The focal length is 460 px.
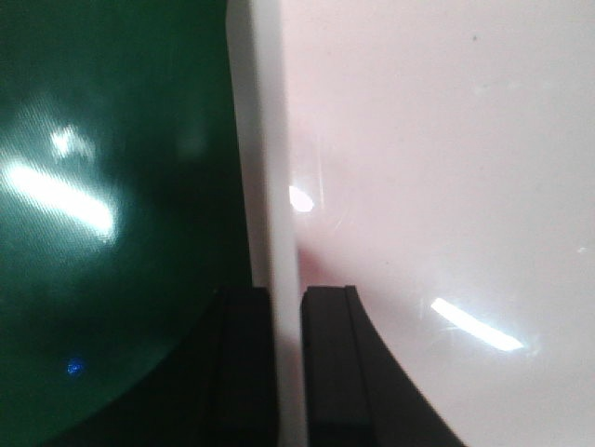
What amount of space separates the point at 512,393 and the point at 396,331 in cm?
6.6

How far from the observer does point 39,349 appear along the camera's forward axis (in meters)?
0.214

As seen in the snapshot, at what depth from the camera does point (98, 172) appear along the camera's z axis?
0.215 m

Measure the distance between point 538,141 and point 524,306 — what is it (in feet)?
0.277

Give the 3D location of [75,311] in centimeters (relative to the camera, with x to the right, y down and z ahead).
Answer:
(-9.8, 5.0, 21.7)

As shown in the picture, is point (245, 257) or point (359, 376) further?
point (245, 257)

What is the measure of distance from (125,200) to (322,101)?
0.106 meters

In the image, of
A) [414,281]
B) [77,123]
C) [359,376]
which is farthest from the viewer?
[414,281]

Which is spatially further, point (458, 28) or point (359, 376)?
point (458, 28)

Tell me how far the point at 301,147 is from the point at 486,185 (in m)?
0.097

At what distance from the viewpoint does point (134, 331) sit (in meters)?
0.223

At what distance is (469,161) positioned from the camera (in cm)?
23.7

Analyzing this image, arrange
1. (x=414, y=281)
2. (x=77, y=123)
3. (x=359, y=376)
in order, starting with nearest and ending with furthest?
(x=359, y=376), (x=77, y=123), (x=414, y=281)

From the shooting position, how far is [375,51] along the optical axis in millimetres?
227

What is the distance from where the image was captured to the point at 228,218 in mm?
228

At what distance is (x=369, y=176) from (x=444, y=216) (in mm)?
45

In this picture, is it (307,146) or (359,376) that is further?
(307,146)

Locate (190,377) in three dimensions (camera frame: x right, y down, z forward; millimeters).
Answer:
(-16, 29, 78)

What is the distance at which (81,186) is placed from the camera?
0.700 ft

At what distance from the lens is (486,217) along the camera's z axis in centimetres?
23.8

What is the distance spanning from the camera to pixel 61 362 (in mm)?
216

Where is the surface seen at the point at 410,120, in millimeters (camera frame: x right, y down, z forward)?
(63, -43, 234)

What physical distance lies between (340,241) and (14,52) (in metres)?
0.173
